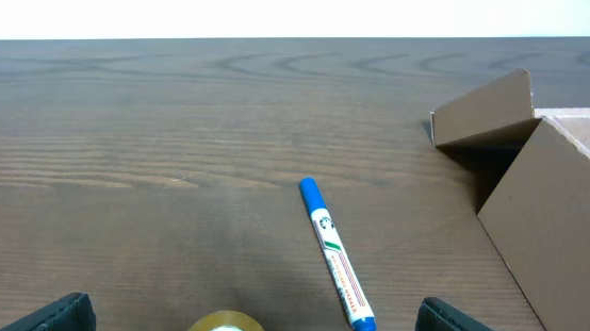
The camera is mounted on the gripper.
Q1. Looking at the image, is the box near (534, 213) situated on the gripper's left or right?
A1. Right.

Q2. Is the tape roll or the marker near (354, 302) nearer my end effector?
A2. The tape roll.

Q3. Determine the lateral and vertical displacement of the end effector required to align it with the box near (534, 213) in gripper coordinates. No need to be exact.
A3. Right: 19 centimetres, then down: 4 centimetres.

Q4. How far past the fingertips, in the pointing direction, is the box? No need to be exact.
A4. 14 centimetres.

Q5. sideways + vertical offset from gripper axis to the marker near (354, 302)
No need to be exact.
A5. Right: 7 centimetres, then down: 9 centimetres.

